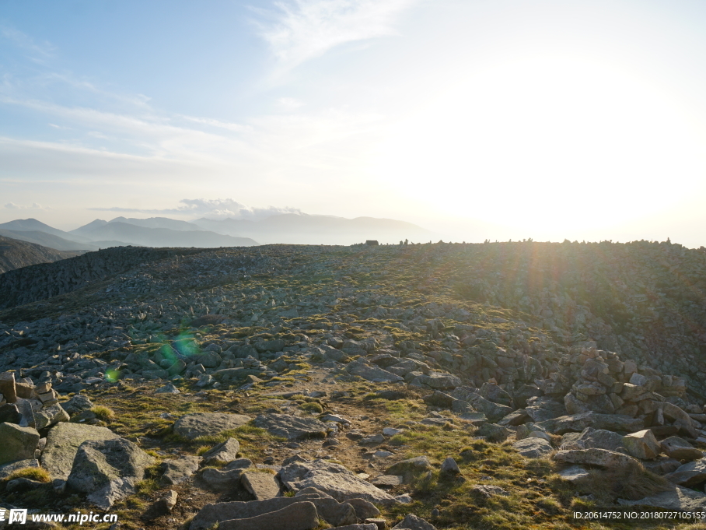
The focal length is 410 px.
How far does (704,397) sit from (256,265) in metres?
44.3

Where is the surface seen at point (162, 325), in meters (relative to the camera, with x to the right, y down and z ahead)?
(-13.30, 4.25, 28.20)

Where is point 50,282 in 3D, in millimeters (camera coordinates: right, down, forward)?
(-59214, 3555, 79019)

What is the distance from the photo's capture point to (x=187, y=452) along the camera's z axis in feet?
37.4

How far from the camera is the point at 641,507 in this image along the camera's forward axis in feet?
28.6

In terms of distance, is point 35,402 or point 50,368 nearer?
point 35,402

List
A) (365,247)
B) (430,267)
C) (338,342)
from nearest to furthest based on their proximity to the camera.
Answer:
(338,342) → (430,267) → (365,247)

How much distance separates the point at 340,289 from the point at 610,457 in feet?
92.2

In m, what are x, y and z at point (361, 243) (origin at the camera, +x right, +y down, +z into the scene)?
(1.36, -3.44, 67.45)

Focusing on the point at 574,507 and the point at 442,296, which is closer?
the point at 574,507

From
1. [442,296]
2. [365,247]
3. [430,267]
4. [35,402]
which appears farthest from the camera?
[365,247]

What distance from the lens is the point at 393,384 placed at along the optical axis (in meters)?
18.5

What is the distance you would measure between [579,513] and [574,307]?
2635 centimetres

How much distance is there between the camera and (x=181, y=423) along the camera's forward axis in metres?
12.7

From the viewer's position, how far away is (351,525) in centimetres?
754

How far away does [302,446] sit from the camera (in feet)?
41.0

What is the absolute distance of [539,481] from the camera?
10186mm

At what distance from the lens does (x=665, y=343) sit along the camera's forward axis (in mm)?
28001

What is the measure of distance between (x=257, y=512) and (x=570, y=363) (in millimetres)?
15544

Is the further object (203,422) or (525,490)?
(203,422)

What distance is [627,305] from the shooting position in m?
32.0

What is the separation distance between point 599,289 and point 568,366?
1977cm

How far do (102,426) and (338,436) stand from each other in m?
7.44
